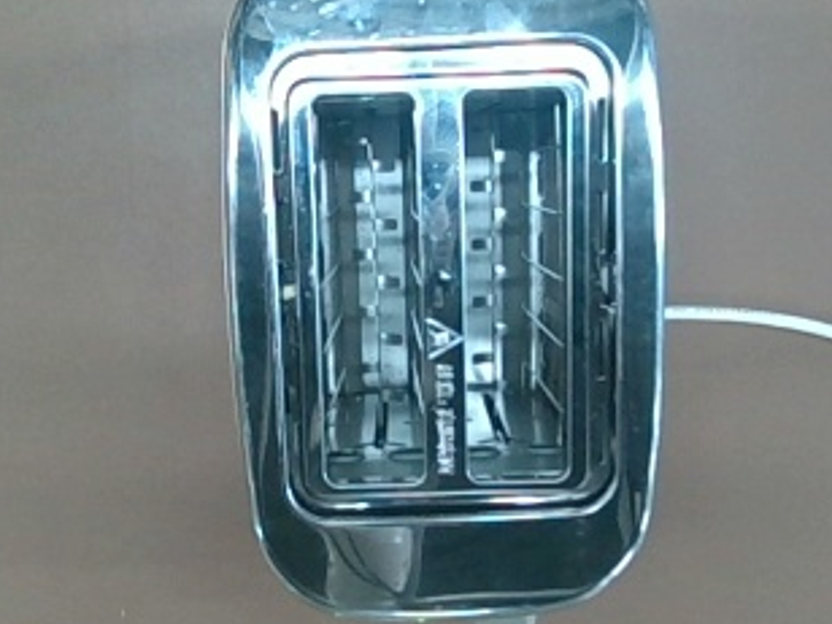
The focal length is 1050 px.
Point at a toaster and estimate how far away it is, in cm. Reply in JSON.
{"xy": [438, 271], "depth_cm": 36.9}
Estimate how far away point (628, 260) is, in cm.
36.8
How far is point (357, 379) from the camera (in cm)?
41.8
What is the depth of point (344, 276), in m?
0.409
